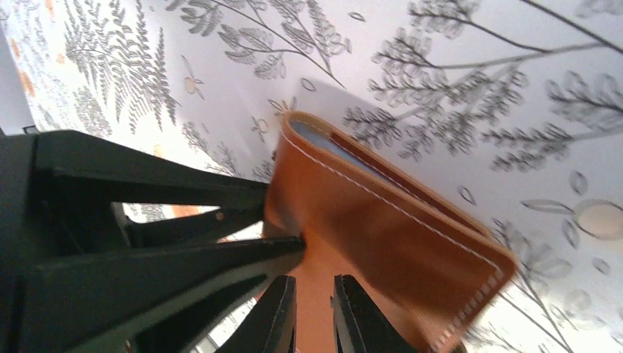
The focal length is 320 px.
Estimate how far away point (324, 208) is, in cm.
10.1
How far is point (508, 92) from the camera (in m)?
0.072
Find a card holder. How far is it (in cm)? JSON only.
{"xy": [386, 234], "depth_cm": 8.8}
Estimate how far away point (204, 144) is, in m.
0.164
